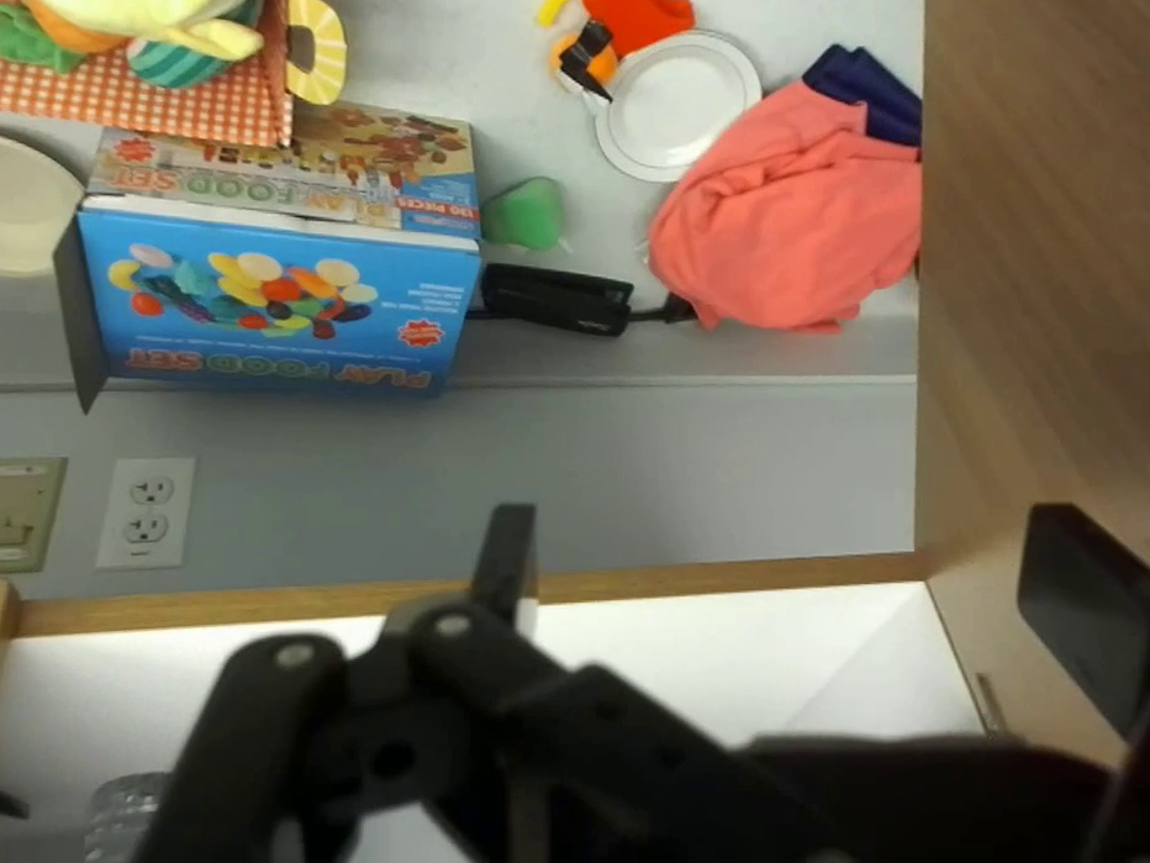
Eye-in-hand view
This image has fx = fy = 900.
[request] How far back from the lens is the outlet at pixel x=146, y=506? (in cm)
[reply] 79.1 centimeters
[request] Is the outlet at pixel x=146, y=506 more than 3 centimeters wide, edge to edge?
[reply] yep
